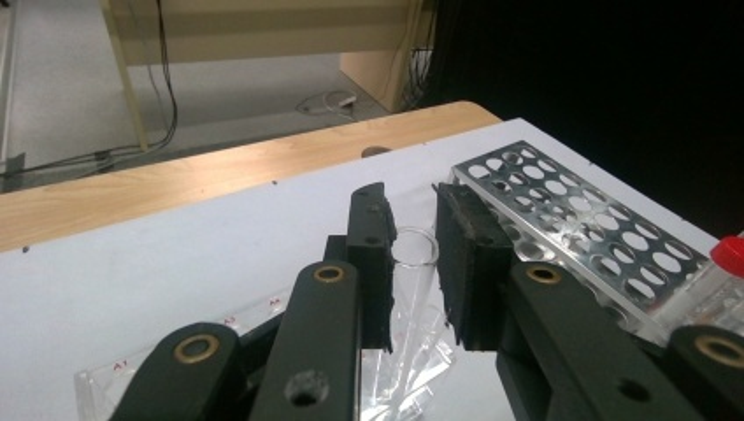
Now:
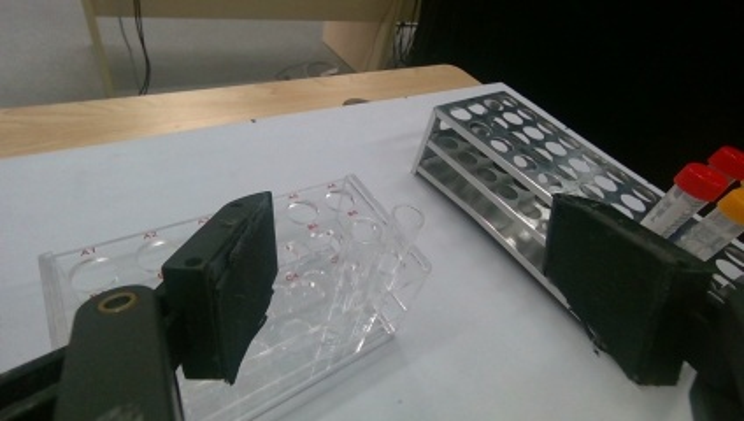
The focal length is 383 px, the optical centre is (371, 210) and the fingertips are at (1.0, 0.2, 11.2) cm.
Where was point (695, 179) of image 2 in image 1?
[732, 256]
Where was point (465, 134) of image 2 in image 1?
[483, 193]
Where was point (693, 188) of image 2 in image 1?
[732, 265]
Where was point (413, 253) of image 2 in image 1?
[439, 348]
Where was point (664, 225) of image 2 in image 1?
[702, 294]
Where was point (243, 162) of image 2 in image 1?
[266, 229]
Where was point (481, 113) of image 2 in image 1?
[499, 167]
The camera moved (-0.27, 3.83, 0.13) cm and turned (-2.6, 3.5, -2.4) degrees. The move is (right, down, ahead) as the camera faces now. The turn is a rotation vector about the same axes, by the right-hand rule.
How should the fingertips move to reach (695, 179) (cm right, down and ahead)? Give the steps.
In image 1: (732, 256)
Lens distortion: small
With the camera's turn undone = (732, 256) rotated by (2.6, -3.5, 2.4) degrees = (687, 250)
Parallax in y = 250 − 179 = 71 px
Pixels from centre = 250 − 210 = 40 px
Depth = (focal length × move down − pixels from centre × move ahead) ÷ parallax = (383 × 3.83 − 40 × 0.13) ÷ 71 = (1466.89 − 5.2) ÷ 71 = 1461.69 ÷ 71 = 20.6 cm
Right of the camera ≈ 17.7 cm
Down from the camera ≈ -1.7 cm
Offset = (right, down, depth) − fingertips = (17.7, -1.7, 20.6) − (1.0, 0.2, 11.2) = (16.7, -1.9, 9.4) cm
Would the fingertips close on that exact spot? no
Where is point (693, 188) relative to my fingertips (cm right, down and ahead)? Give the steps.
In image 1: (732, 265)
Lens distortion: small
With the camera's turn undone = (732, 265) rotated by (2.6, -3.5, 2.4) degrees = (686, 259)
Parallax in y = 259 − 188 = 71 px
Pixels from centre = 259 − 210 = 49 px
Depth = (focal length × move down − pixels from centre × move ahead) ÷ parallax = (383 × 3.83 − 49 × 0.13) ÷ 71 = (1466.89 − 6.37) ÷ 71 = 1460.52 ÷ 71 = 20.6 cm
Right of the camera ≈ 17.6 cm
Down from the camera ≈ -1.2 cm
Offset = (right, down, depth) − fingertips = (17.6, -1.2, 20.6) − (1.0, 0.2, 11.2) = (16.6, -1.4, 9.4) cm
Would the fingertips close on that exact spot? no
